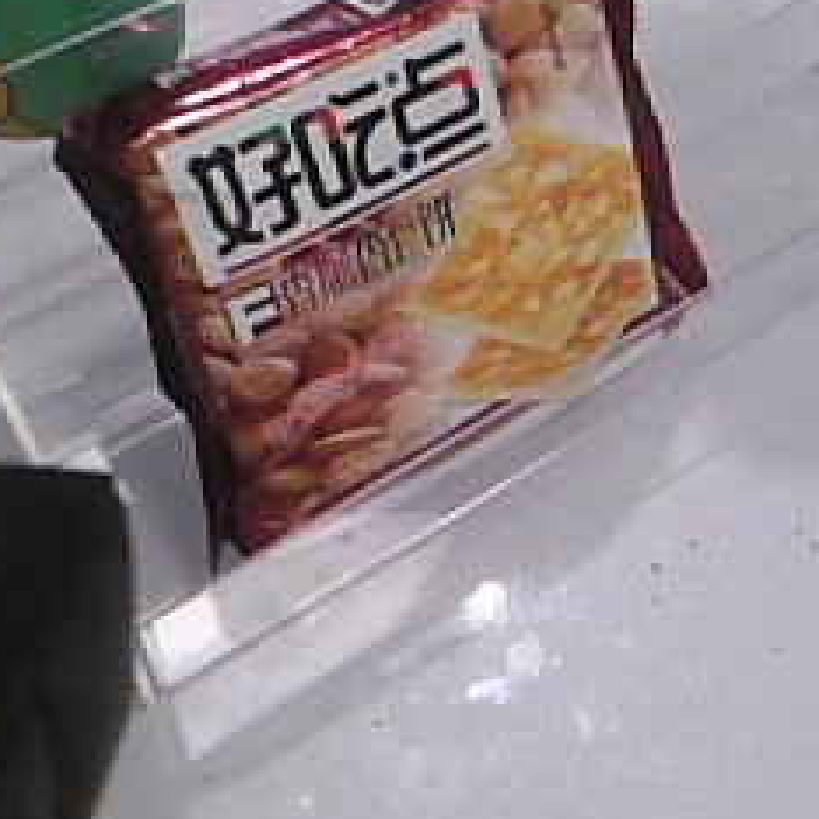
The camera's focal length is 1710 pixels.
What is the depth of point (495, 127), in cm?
40.1
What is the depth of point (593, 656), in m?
0.414
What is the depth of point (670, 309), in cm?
46.3
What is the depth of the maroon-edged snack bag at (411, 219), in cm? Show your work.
Real size ≈ 13.6 cm
Edges: (151, 337), (649, 112)
Size in pixels = sqrt((649 - 151)^2 + (337 - 112)^2) = 546 px
Distance from the camera = focal length * real size / size in pixels = 1710 * 13.6 / 546 = 42.6 cm
